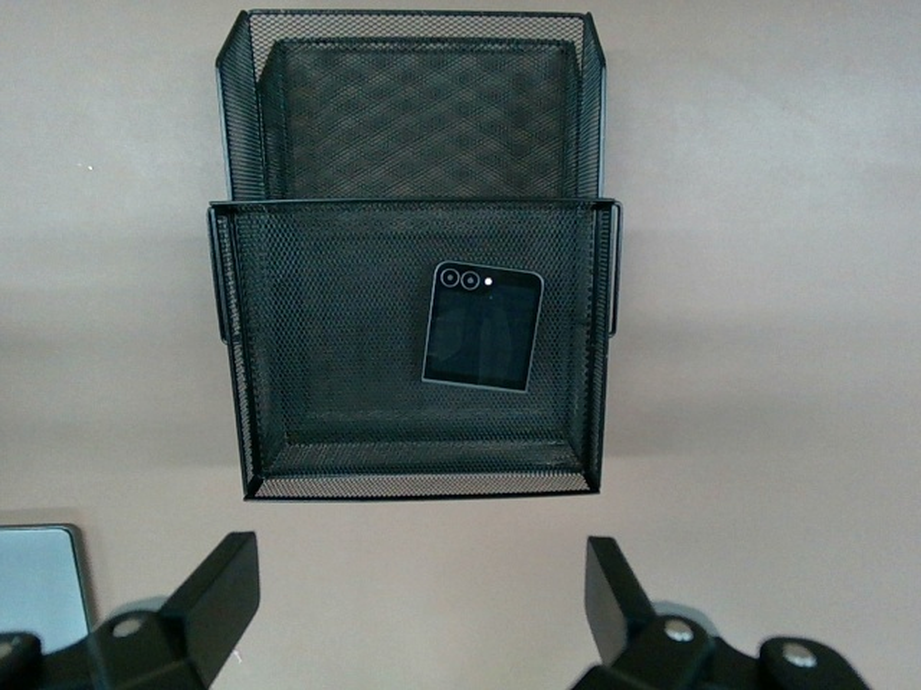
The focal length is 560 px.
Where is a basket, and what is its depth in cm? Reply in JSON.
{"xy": [371, 444], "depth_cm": 47.3}
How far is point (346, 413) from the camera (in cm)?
51.7
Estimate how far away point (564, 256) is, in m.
0.390
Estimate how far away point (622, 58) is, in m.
0.467
